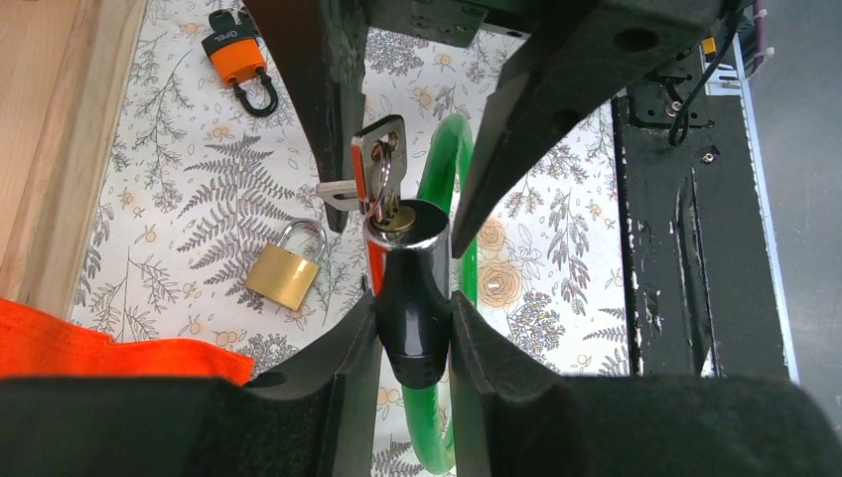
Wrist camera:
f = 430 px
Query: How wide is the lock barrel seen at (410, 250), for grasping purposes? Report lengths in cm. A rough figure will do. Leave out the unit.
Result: 2
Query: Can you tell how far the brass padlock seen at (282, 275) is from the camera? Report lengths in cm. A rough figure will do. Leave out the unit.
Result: 33
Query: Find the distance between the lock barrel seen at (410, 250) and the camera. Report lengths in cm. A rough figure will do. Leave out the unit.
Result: 10
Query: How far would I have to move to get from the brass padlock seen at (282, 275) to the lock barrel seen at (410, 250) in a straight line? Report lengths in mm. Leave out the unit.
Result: 257
